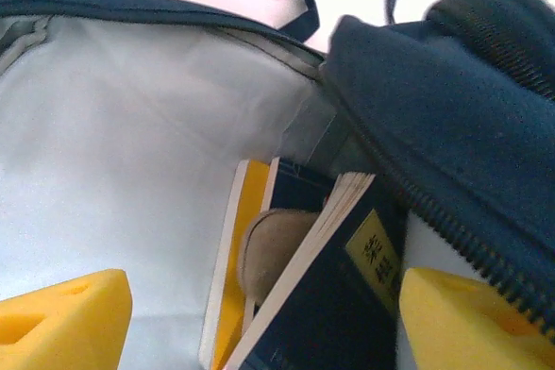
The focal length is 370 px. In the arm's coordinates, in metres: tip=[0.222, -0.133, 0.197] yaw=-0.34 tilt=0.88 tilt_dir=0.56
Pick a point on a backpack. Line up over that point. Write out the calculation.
Backpack: at (112, 108)
Spot straight below the gripper: (100, 245)
Error right in the image ~ 0.001 m
Error up in the image ~ 0.090 m
Image right, in the arm's axes = (cos(yaw), sin(yaw)) = (cos(-0.34), sin(-0.34)) = (0.943, -0.333)
Image up, in the arm's axes = (-sin(yaw), cos(yaw)) = (0.333, 0.943)
Move = error right * image right + error up * image up = 0.001 * (0.943, -0.333) + 0.090 * (0.333, 0.943) = (0.031, 0.085) m
Target = tip + move = (0.222, -0.133) + (0.031, 0.085) = (0.253, -0.048) m
Distance to move = sqrt(0.031**2 + 0.085**2) = 0.090 m
Lined up to begin with (within 0.02 m)? 0.090 >= 0.02, so no
